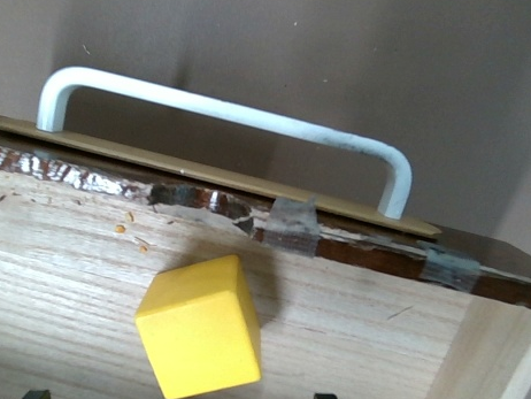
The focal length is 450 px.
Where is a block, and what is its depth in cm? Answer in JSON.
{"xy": [195, 315], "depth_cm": 20.1}
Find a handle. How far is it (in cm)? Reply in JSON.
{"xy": [66, 79], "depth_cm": 19.0}
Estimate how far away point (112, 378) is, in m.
0.275
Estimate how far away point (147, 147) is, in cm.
34.6
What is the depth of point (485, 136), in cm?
32.2
